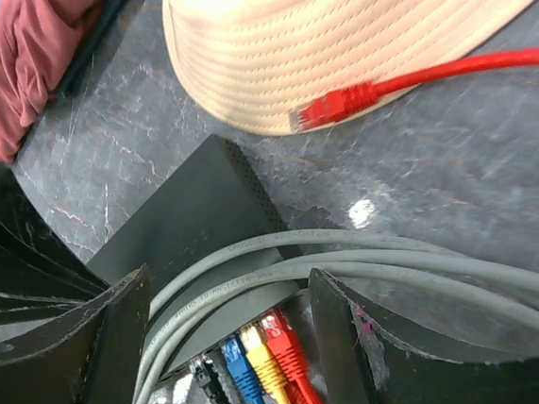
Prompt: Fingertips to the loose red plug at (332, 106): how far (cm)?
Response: 9.5cm.

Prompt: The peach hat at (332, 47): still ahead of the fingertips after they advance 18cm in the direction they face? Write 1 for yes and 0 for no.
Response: 0

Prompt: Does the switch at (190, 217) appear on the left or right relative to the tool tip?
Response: Left.

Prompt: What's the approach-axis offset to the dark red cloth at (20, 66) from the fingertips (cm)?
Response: 23.4cm.

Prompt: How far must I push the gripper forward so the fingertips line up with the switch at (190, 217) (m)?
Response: 0.061m.

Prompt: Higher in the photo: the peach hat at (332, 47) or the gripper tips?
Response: The peach hat at (332, 47).

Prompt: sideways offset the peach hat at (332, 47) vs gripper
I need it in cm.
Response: Right: 4.8cm.

